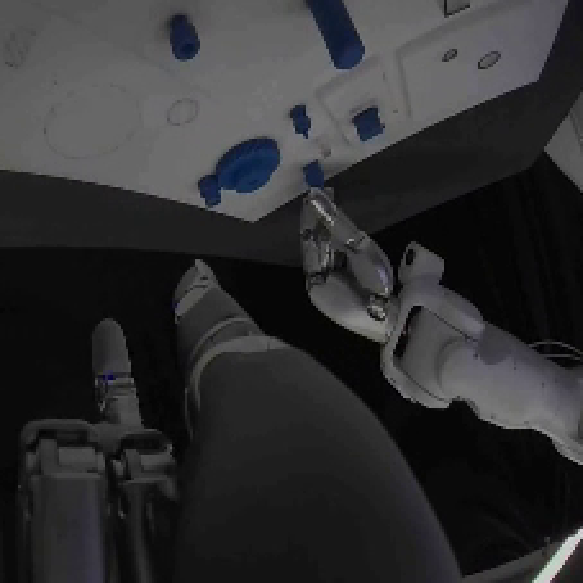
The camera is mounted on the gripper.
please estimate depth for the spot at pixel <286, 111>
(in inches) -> About 11.1 inches
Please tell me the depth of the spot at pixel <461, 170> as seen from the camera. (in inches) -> About 23.3 inches
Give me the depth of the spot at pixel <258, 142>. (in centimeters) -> About 30.0 centimeters
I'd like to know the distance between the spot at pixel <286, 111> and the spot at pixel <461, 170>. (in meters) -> About 0.436 meters
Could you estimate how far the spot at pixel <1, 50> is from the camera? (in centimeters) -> About 11.4 centimeters
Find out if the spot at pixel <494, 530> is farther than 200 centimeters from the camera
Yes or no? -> No
